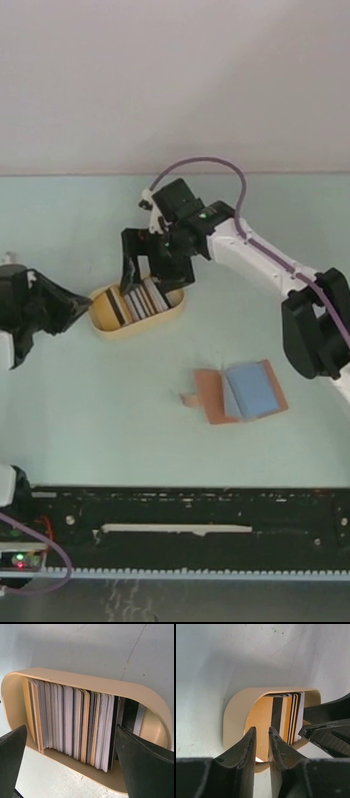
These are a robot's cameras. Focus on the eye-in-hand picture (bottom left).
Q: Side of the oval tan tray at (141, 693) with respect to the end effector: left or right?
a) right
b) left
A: a
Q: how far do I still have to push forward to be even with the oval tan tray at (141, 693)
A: 0.3 inches.
